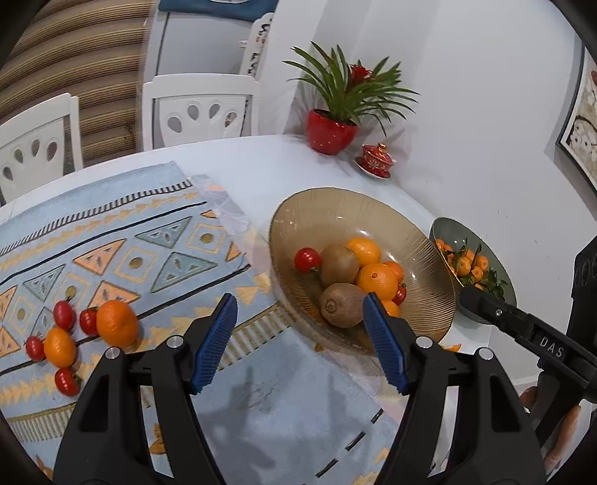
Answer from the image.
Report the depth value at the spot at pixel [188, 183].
35.5 cm.
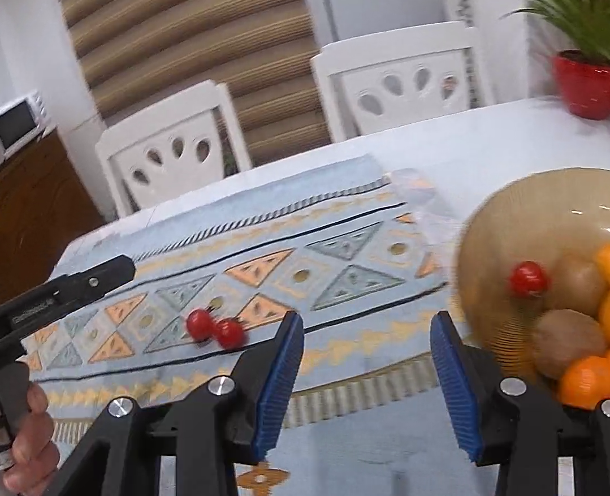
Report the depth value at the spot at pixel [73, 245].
67.8 cm.
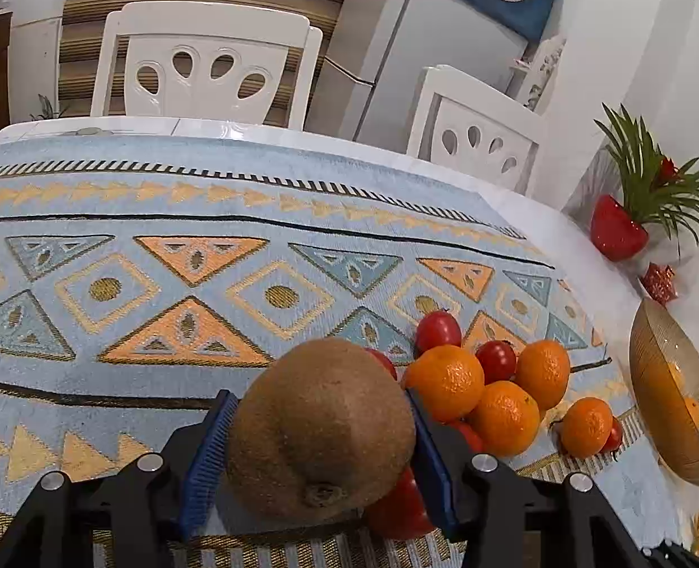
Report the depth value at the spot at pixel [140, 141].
29.1 cm.
